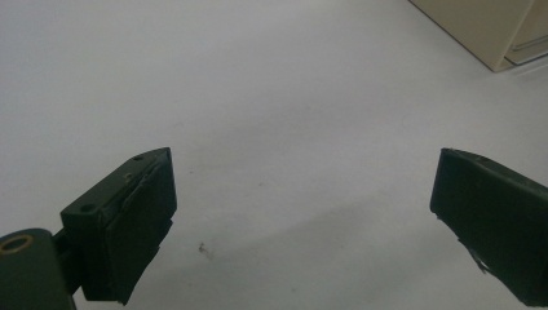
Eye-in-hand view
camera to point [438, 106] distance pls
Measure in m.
Around 0.162 metres.
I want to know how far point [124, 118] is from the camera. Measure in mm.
Depth: 155 millimetres.
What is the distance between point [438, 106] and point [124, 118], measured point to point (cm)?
Close to 17.9 centimetres.
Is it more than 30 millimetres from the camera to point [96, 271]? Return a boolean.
true
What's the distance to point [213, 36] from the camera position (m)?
It's 0.193 metres away.
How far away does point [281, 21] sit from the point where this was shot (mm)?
Around 203 millimetres.
